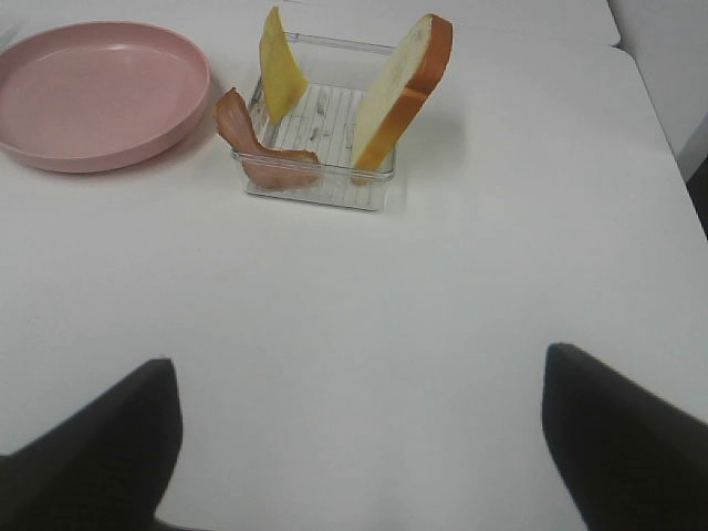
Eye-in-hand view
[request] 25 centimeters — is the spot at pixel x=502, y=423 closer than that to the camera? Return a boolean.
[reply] false
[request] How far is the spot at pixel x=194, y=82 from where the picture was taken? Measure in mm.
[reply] 548 millimeters
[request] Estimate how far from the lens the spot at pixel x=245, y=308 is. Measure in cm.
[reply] 40.4 centimeters
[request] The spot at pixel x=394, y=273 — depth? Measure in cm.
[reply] 43.3 centimeters
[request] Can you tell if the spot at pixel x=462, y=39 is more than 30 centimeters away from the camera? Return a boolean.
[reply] true
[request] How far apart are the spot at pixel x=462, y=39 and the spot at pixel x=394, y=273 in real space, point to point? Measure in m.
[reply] 0.360 meters
